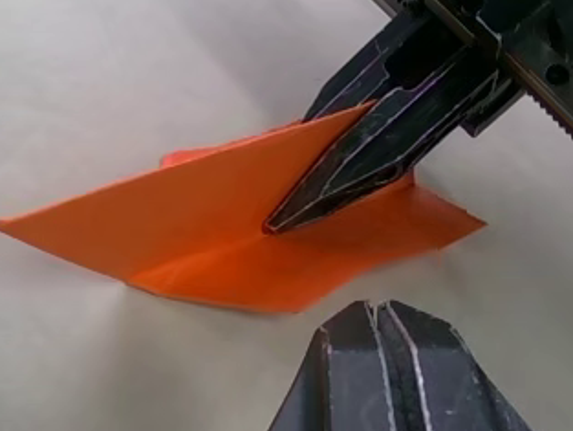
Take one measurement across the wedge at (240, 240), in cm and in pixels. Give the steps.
Actual span ~ 4.1 cm
Opposite edges: (217, 148), (259, 311)
Span in pixels = sqrt((259 - 217)**2 + (311 - 148)**2) = 168 px
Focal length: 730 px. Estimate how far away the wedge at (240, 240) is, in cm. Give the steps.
Depth = focal length * actual span / span in pixels = 730 * 4.1 / 168 = 17.8 cm
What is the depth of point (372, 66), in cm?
20.3
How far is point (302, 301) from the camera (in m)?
0.188
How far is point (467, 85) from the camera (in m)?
0.196
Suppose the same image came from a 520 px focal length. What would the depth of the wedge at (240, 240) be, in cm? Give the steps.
Depth = focal length * actual span / span in pixels = 520 * 4.1 / 168 = 12.7 cm
